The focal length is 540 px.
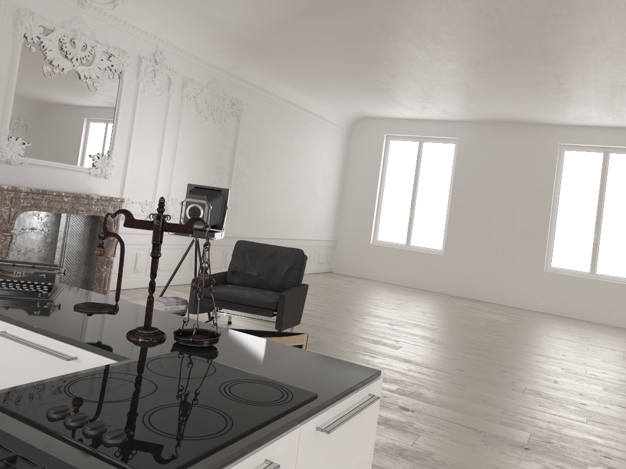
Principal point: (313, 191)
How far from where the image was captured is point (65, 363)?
172 centimetres

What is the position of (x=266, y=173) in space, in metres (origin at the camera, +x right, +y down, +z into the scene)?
(-0.87, -0.33, 10.15)

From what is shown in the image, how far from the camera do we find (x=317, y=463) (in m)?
1.42

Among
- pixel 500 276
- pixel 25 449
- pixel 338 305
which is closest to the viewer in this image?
pixel 25 449

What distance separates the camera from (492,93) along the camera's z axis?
367 inches

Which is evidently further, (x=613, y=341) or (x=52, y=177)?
(x=613, y=341)

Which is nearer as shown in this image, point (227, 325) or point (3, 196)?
point (3, 196)

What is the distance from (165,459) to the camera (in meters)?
1.01

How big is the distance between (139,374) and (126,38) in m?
6.31

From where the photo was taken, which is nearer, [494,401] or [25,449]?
[25,449]

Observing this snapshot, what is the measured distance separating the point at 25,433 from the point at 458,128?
1178 cm

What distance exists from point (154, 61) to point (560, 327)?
7.81 metres

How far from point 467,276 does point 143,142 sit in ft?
24.6

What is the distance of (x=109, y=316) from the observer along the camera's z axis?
6.81 feet

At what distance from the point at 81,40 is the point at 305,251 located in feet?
22.3

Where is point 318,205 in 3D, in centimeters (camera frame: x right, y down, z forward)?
(13, 32, 1215)

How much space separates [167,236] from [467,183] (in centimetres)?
682

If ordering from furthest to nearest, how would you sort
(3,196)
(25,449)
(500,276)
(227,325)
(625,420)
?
(500,276)
(227,325)
(3,196)
(625,420)
(25,449)

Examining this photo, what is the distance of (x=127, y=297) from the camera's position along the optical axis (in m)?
6.82

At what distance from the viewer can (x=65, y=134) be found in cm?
630

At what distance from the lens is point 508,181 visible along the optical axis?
11.4m

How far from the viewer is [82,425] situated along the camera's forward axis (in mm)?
1100

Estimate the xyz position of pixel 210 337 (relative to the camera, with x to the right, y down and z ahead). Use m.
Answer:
(-0.36, 0.51, 1.90)
